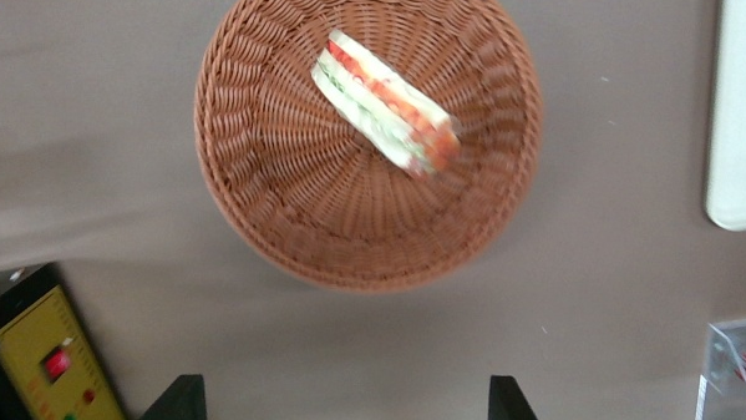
In the plane normal to the approach direction, the tool must move to align with the sandwich at 387,105 by 0.014 metres to the right and 0.109 metres up.
The red button at 54,367 lies roughly 0.430 metres from the fingertips.
From the wrist cam's viewpoint, getting the tool on the round reddish-brown wicker basket at 253,124 means going up.
